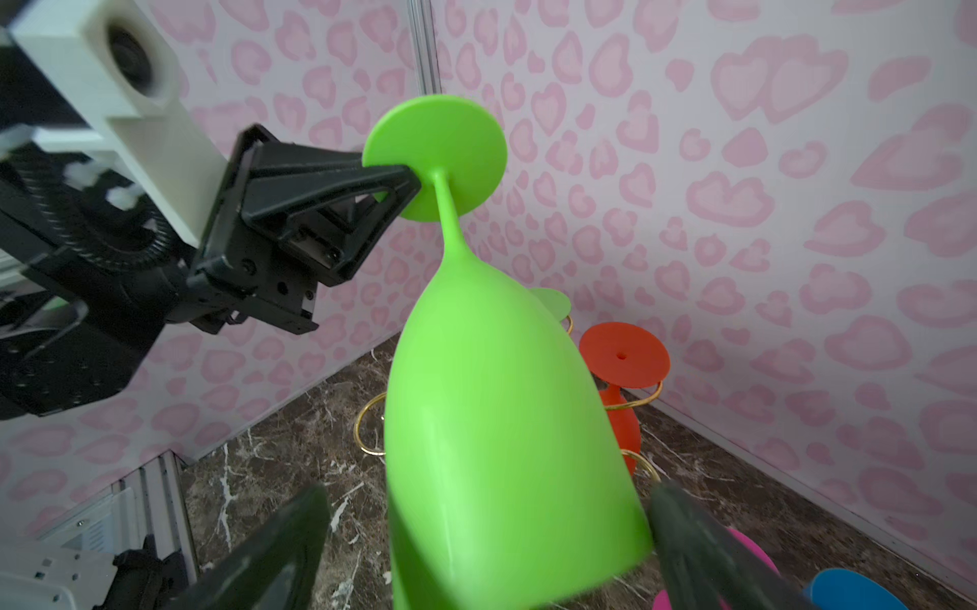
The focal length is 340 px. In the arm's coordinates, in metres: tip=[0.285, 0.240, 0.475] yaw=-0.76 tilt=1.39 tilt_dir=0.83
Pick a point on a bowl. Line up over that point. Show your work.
Bowl: pixel (503, 422)
Going straight down, the gripper lands at: (481, 501)
Error right in the image: about 0.007 m
Error up in the image: about 0.008 m
Image right, in the arm's axes = (cos(yaw), sin(yaw)) = (cos(-0.76), sin(-0.76)) = (0.725, -0.689)
Image up, in the arm's axes = (-sin(yaw), cos(yaw)) = (0.689, 0.725)
Move = error right * image right + error up * image up = 0.007 * (0.725, -0.689) + 0.008 * (0.689, 0.725) = (0.011, 0.001) m
New position = tip + move = (0.285, 0.240) + (0.011, 0.001) = (0.296, 0.241) m
Distance to move = sqrt(0.011^2 + 0.001^2) = 0.011 m
Lined up already (within 0.02 m)? 0.011 < 0.02, so yes
